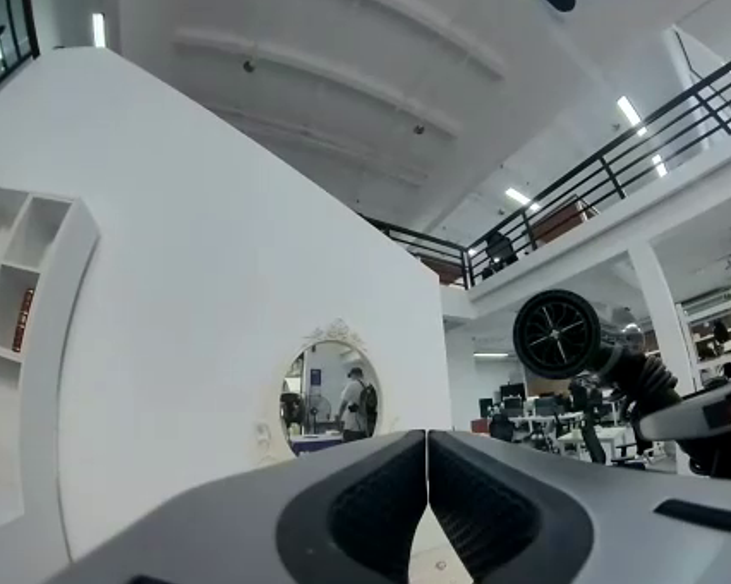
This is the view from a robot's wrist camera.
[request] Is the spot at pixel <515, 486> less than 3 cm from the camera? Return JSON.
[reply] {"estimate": false}
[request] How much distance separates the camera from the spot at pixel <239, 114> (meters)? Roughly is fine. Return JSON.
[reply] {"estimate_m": 4.45}
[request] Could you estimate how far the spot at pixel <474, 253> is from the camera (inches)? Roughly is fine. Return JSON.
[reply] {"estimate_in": 167}
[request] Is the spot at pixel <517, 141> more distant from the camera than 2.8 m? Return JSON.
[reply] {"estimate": true}
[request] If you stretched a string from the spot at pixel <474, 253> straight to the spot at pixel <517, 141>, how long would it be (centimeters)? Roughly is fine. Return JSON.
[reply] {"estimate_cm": 246}
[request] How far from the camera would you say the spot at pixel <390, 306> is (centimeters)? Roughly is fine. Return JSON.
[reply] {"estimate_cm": 144}
